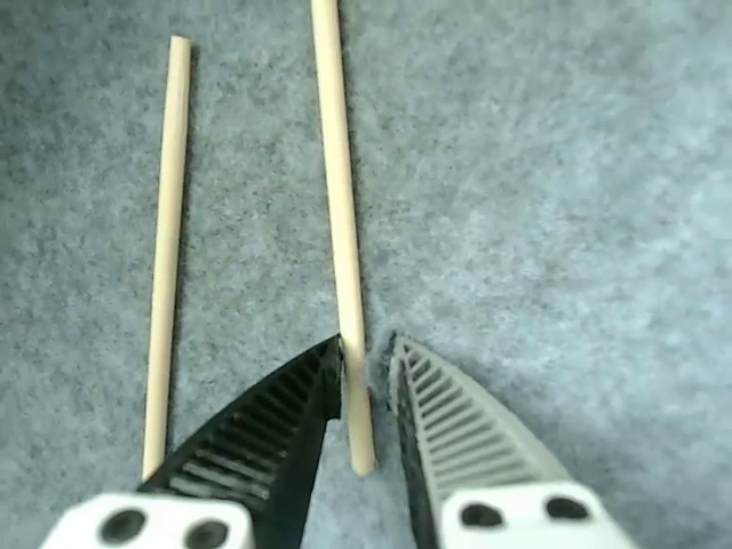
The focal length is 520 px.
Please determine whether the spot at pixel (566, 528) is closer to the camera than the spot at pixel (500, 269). yes
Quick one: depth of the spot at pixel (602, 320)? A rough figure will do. about 12 cm
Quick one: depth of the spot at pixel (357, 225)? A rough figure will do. about 15 cm
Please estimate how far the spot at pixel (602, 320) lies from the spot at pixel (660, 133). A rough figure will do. about 4 cm
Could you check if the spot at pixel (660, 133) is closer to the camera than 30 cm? yes
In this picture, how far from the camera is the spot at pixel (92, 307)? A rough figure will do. about 19 cm
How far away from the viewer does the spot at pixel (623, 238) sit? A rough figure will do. about 12 cm
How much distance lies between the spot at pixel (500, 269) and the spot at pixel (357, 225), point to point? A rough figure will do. about 4 cm
